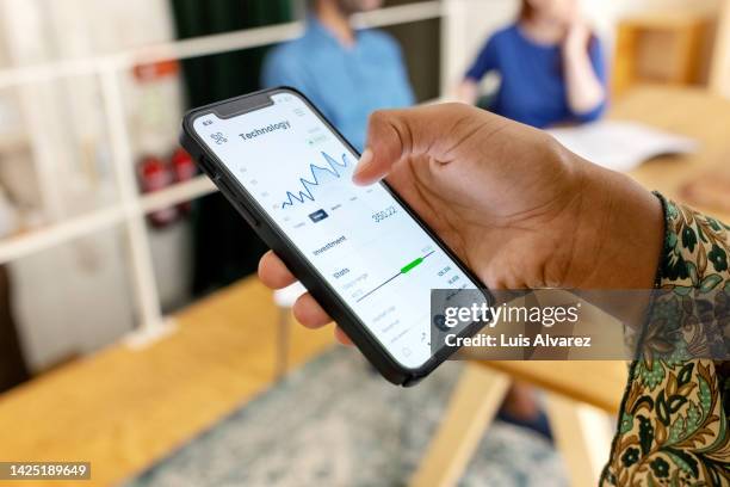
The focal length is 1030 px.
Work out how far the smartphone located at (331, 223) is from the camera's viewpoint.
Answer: 41.5cm
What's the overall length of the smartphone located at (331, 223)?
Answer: 13.6cm
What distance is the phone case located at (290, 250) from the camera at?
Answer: 40.1cm
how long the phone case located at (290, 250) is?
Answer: 13.5cm
